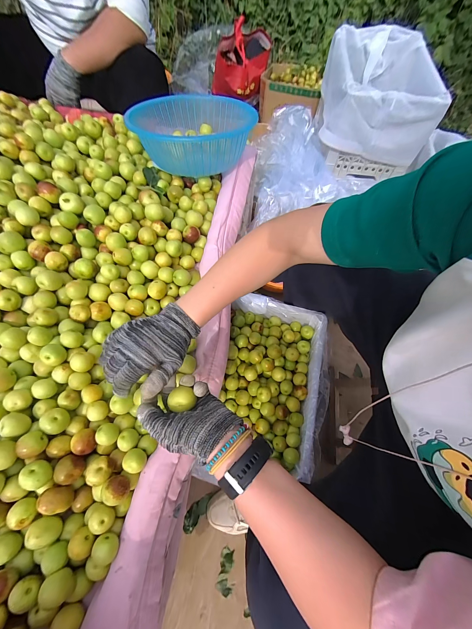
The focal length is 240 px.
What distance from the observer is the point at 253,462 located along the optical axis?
0.740 ft

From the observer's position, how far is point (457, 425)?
21.2 centimetres

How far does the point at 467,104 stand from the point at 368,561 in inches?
94.17

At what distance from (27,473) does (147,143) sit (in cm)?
59.9

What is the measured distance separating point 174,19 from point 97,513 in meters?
2.34

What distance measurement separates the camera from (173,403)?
28.7 cm

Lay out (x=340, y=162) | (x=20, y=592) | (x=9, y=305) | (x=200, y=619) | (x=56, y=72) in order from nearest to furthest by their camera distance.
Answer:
(x=20, y=592), (x=9, y=305), (x=200, y=619), (x=56, y=72), (x=340, y=162)

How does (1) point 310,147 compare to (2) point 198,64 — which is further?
(2) point 198,64

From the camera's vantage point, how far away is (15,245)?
45.1 centimetres

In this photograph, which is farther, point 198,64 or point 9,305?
point 198,64

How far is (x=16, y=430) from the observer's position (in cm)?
33.0

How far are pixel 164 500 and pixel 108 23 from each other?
3.740 feet

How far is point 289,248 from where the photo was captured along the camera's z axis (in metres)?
0.33

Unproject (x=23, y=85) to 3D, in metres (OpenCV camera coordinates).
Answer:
(-0.739, -0.789, 0.938)

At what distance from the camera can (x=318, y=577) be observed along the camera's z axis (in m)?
0.17

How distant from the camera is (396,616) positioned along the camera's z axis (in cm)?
15.9

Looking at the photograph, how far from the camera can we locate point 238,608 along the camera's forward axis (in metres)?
0.54

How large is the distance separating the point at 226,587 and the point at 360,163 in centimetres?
134.2

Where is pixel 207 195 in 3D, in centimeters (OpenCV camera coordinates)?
(-6.6, -28.2, 61.7)

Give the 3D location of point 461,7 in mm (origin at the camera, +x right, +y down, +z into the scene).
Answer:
(1228, -1639, 1399)

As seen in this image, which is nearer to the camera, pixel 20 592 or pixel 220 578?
pixel 20 592

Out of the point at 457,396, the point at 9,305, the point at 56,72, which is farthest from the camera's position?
the point at 56,72

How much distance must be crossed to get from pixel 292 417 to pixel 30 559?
0.47 metres
